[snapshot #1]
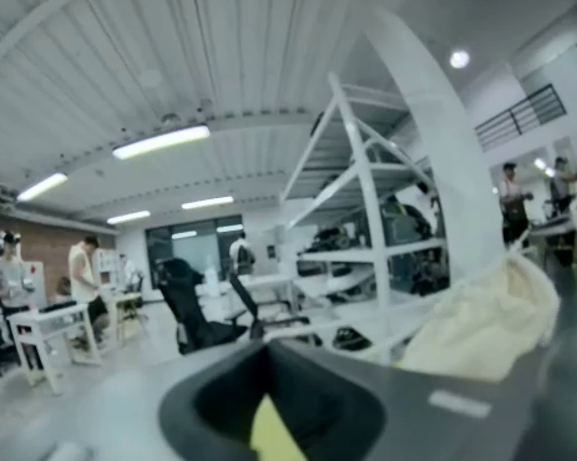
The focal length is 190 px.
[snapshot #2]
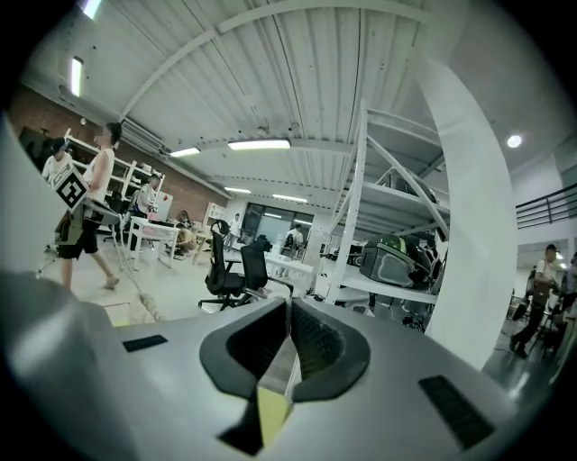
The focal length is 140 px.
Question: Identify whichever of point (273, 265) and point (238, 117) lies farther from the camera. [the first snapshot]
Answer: point (273, 265)

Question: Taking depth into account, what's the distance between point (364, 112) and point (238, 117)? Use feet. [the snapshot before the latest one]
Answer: 5.7

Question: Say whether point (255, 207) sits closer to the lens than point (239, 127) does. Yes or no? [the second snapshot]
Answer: No.

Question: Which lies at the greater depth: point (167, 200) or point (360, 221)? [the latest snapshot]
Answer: point (167, 200)

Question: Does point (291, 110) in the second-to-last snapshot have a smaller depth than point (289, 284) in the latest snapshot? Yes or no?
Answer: No.

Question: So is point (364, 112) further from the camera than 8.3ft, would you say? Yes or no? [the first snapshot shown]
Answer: No.

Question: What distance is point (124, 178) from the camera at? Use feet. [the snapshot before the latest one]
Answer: 9.0

